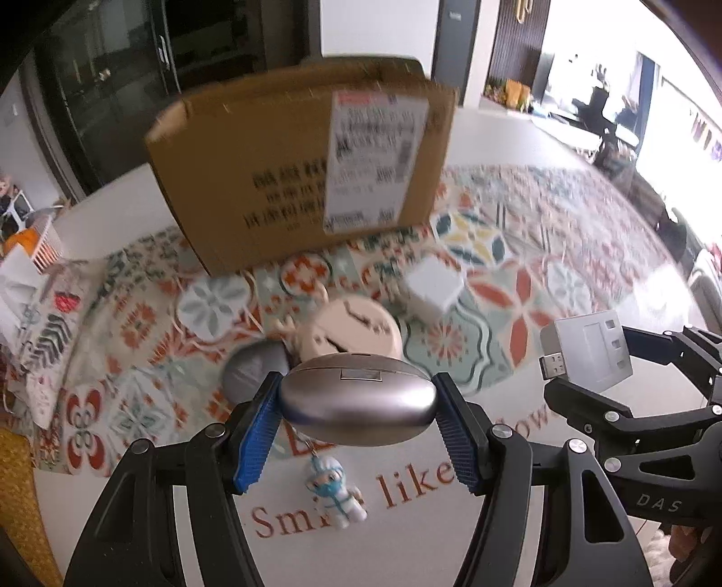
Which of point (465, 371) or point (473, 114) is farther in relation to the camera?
point (473, 114)

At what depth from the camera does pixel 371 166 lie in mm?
201

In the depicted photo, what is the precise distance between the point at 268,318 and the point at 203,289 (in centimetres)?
8.2

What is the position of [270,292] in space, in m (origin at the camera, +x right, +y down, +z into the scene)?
(-0.080, -0.013, 0.243)

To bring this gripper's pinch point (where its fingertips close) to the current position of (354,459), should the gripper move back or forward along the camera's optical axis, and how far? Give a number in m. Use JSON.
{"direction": "forward", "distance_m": 0.043}

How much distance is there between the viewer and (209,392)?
0.194 meters

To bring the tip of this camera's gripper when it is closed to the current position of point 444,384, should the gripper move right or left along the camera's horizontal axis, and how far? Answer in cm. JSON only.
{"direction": "right", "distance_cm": 3.5}

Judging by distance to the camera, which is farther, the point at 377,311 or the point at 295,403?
the point at 377,311

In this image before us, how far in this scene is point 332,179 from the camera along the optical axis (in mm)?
200

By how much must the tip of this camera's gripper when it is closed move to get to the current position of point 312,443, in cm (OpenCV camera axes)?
(-3.2, 6.2, 4.8)

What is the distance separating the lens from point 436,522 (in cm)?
14.7

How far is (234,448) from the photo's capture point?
0.068m

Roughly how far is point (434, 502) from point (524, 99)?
2922 millimetres

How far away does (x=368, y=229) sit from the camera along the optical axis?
26.4 cm

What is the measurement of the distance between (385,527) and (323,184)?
0.846 feet

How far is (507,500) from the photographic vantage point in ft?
0.150

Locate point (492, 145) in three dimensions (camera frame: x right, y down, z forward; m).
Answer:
(0.267, -0.322, 0.437)

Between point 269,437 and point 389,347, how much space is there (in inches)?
4.32

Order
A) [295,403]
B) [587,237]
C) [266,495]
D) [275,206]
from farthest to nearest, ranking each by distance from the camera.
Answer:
[587,237] > [275,206] > [266,495] > [295,403]

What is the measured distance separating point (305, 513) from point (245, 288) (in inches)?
7.79

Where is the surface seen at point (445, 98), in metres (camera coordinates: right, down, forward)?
(0.068, -0.161, 0.163)

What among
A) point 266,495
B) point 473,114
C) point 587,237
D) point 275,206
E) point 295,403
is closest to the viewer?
point 295,403

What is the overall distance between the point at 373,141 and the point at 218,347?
0.683 ft

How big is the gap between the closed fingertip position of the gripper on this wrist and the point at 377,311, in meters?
0.075

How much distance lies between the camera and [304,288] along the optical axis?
0.809ft

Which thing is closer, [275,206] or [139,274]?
[275,206]

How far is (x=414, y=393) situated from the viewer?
9.7 centimetres
